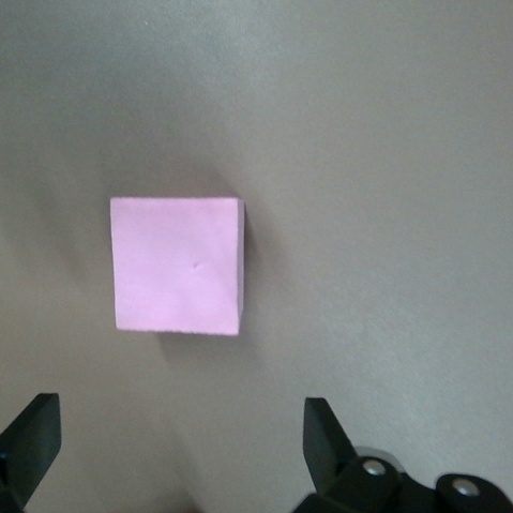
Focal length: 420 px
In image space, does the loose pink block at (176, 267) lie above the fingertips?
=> Yes.
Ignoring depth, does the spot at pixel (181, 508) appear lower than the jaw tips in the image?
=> Yes.
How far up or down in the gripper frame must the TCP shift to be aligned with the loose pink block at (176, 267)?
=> Up: 57mm.
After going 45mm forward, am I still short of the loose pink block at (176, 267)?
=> No.
